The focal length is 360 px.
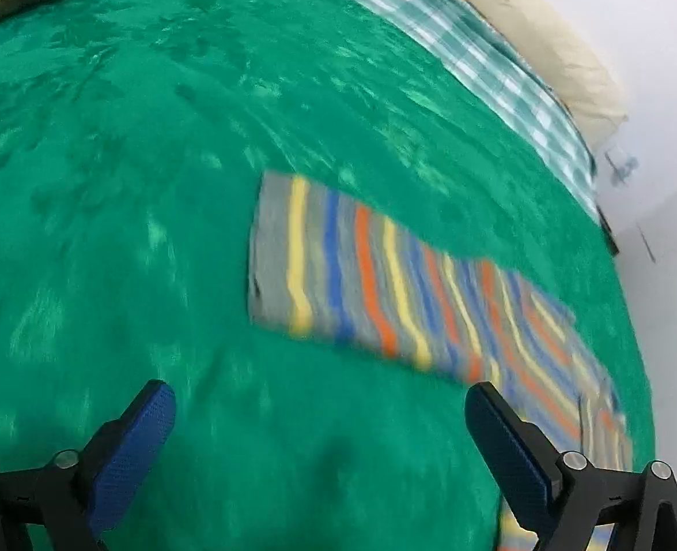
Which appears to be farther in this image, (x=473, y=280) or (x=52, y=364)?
(x=473, y=280)

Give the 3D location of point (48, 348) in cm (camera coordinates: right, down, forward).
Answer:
(-11.4, 2.9, 10.3)

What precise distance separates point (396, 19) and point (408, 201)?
91.2 cm

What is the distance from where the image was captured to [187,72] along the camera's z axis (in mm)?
229

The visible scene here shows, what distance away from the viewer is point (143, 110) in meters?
0.189

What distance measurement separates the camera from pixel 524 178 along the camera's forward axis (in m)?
0.649

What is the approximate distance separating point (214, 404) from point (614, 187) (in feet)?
7.433

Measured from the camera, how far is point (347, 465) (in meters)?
0.161

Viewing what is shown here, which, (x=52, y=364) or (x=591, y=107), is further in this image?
(x=591, y=107)

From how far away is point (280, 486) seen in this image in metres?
0.137

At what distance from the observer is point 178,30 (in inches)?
9.84

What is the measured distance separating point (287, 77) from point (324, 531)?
0.360 metres

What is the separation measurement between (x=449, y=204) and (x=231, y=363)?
11.32 inches

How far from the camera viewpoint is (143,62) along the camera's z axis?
0.207m

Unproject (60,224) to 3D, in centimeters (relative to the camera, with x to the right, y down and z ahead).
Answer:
(-12.9, -2.4, 12.7)

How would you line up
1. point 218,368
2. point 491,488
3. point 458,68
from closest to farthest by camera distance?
1. point 218,368
2. point 491,488
3. point 458,68

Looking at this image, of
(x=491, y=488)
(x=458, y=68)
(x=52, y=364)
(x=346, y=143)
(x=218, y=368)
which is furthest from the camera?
(x=458, y=68)

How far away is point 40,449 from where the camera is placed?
84mm

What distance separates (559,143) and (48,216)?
58.65 inches

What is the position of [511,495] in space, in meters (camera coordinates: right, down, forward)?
(0.045, 0.056, 0.070)

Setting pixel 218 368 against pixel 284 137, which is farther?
pixel 284 137

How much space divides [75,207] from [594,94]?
6.098 ft

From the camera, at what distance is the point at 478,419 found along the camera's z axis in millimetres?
95
